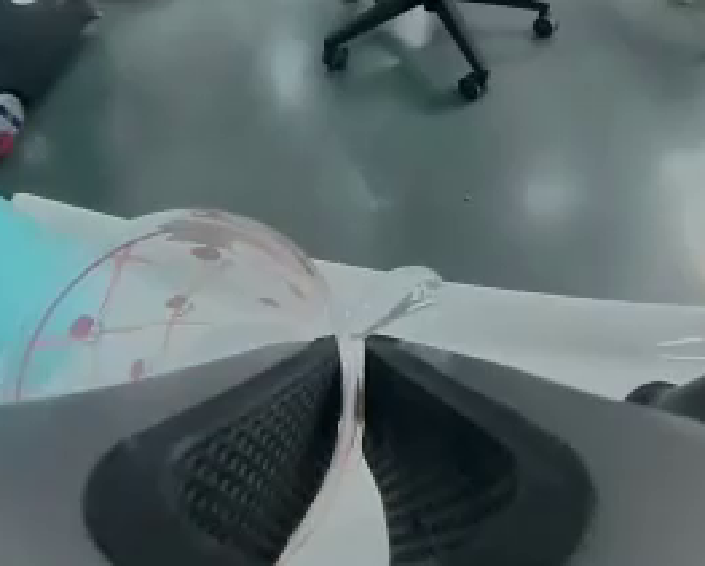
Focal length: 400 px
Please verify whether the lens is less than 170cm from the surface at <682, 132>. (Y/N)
Y
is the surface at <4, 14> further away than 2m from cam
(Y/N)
N
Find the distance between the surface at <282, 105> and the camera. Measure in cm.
The depth is 89.9cm.
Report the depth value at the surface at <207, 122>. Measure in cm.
The camera is 89.8cm from the surface at <207, 122>.
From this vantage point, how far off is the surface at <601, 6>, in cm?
98.5cm from the camera.
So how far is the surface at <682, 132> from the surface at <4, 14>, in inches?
~73.4in
